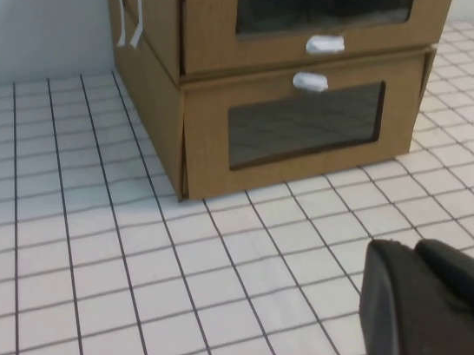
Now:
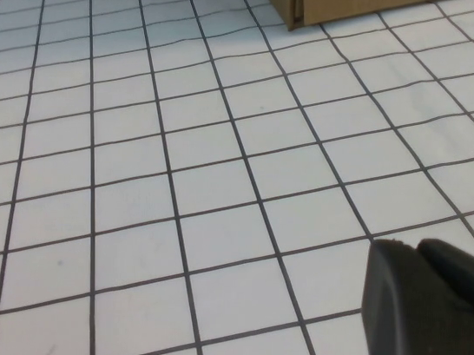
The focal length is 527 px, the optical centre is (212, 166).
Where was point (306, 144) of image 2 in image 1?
[185, 311]
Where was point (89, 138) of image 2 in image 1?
[14, 305]
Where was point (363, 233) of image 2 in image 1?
out of view
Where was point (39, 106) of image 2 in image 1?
out of view
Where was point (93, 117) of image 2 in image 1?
[17, 284]
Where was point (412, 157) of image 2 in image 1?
[258, 324]
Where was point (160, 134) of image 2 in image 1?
[73, 301]
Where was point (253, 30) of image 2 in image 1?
[151, 200]
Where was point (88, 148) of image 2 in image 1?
[13, 315]
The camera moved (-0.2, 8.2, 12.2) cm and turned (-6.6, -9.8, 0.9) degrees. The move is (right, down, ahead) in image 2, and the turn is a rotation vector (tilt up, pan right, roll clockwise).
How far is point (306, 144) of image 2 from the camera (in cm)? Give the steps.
In image 1: (185, 311)
Lens distortion: small
Without the rotation = (185, 311) rotated by (6.6, 9.8, -0.9) degrees = (277, 248)
Parallax in y = 248 − 144 = 104 px
Pixels from centre = 248 − 166 = 82 px
Depth = (focal length × move down − pixels from centre × move ahead) / parallax = (527 × 8.2 − 82 × 12.2) / 104 = (4321.4 − 1000.4) / 104 = 3321 / 104 = 31.9 cm
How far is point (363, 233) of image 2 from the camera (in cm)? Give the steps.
In image 1: out of view, so can't triangulate
Depth by eye ≈ 26.8 cm
